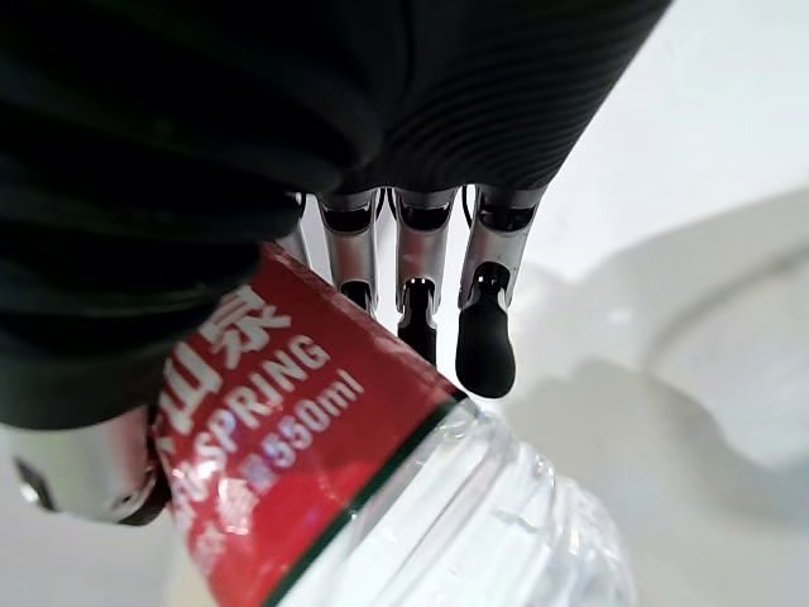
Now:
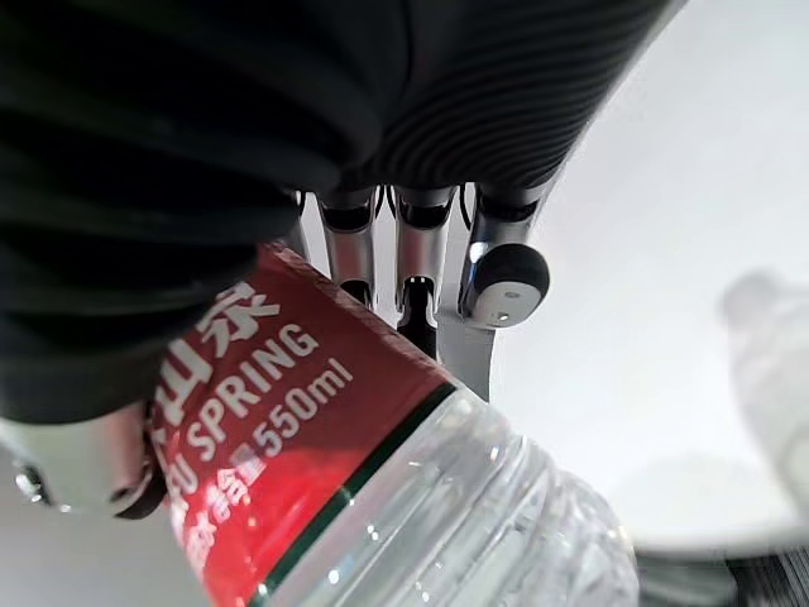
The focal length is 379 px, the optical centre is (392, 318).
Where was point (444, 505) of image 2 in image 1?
moved
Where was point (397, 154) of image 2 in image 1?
on the gripper
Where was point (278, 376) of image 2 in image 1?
moved
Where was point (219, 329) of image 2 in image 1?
moved
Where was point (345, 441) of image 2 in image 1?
moved
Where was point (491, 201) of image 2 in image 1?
on the gripper
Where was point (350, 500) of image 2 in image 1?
moved
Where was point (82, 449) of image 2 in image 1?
on the gripper
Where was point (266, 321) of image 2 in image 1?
moved
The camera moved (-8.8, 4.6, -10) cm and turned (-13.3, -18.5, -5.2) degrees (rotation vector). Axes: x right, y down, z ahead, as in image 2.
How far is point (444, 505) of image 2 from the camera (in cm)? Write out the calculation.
Match in image 1: it moved, so can't triangulate
Depth by eye ≈ 6.6 cm
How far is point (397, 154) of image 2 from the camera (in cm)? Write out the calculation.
Match in image 1: it moves with the camera, so can't triangulate
Depth by eye ≈ 6.7 cm
